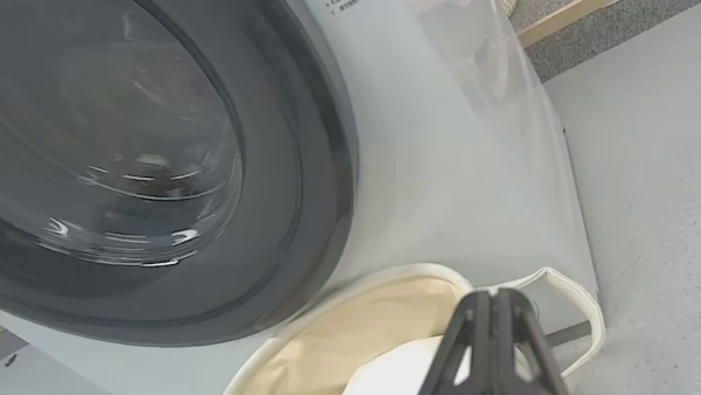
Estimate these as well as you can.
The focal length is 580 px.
> Could you work out the distance between the door at pixel (53, 99) and the light basket at pixel (262, 390)? Round it. Say it as you would aloud.
Thirty-three centimetres.
> Could you work out the distance between the point at (478, 160) and the point at (238, 353)? Round it. Say it as you would aloud.
Thirty-eight centimetres.
> Could you work out the distance between the point at (323, 60) and the point at (653, 278)? Round it. Say it as you would aloud.
Forty-five centimetres.
